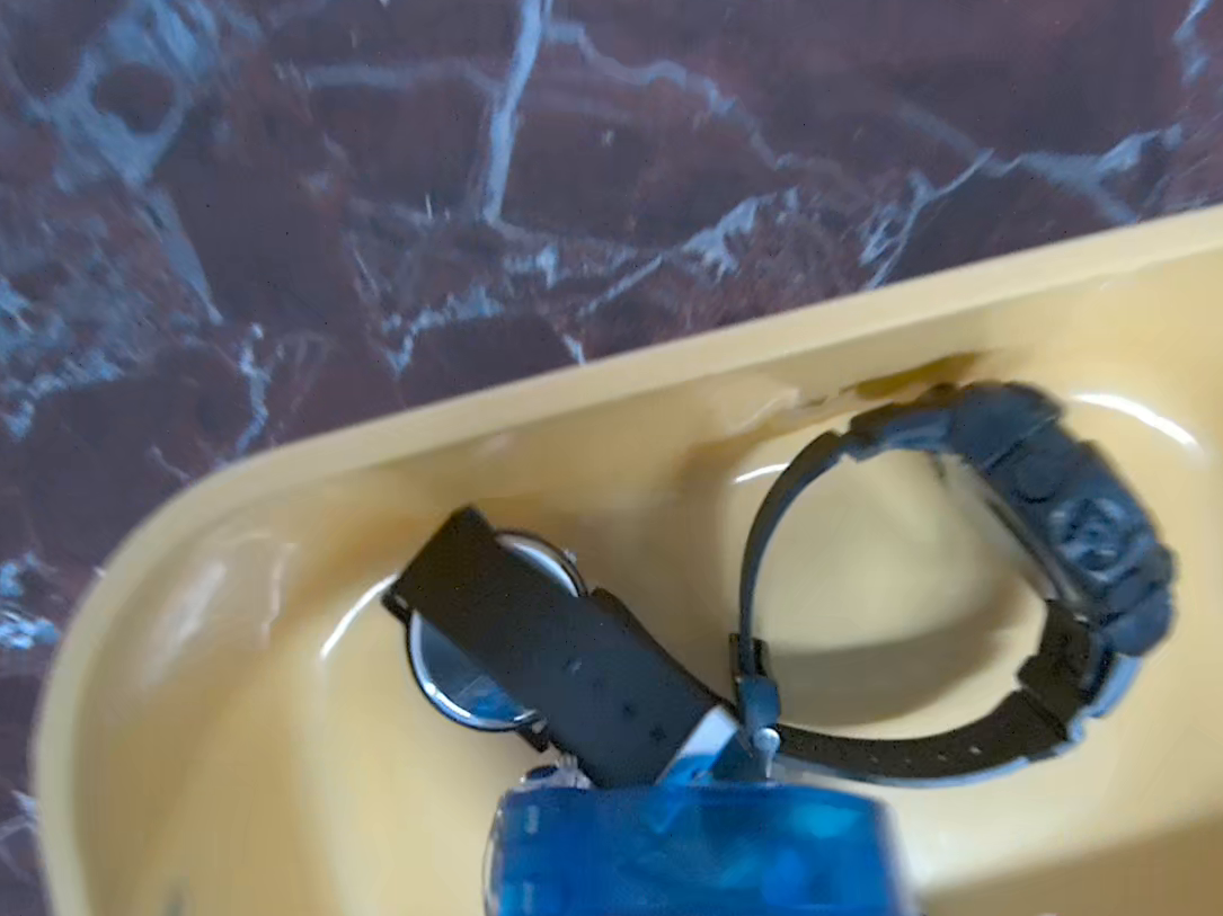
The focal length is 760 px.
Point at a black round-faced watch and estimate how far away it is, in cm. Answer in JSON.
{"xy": [1058, 497], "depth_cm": 12.5}
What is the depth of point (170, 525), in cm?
11.1
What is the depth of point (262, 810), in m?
0.156
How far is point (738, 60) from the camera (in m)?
0.174
